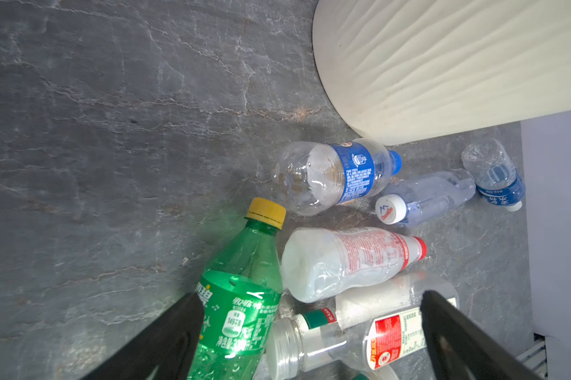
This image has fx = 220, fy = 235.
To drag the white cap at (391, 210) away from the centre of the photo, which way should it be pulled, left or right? right
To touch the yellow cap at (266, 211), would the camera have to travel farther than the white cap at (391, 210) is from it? no
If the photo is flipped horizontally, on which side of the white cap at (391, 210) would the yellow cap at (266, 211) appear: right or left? right
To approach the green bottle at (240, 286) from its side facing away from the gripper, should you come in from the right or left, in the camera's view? left
